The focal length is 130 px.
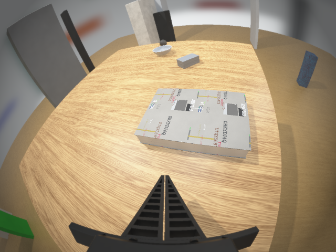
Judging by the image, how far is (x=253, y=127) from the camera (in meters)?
0.237

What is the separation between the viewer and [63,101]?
1.757 feet

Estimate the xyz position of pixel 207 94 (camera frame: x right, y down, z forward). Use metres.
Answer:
(0.086, -0.068, 0.277)

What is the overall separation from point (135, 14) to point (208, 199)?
63.76 inches

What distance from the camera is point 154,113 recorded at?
0.274 meters

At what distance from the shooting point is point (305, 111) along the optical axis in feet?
2.717

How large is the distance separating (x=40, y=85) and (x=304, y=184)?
223.4 centimetres

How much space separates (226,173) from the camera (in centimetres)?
19.7

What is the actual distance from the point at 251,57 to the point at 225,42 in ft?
0.649

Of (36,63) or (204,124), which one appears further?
(36,63)

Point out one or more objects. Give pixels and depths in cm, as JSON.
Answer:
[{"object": "block", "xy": [188, 60], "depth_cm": 41.5}, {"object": "book", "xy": [197, 122], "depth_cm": 23.7}, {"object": "bowl", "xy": [162, 49], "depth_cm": 57.6}]

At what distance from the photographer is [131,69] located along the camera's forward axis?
52.8 centimetres

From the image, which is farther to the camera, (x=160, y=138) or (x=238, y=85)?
(x=238, y=85)

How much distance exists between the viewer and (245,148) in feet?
0.606

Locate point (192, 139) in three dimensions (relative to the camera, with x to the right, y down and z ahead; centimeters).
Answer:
(4.0, 2.3, 21.7)

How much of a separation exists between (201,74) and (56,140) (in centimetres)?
54.1

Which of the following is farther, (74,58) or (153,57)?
(74,58)

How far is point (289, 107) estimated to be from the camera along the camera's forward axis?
904mm
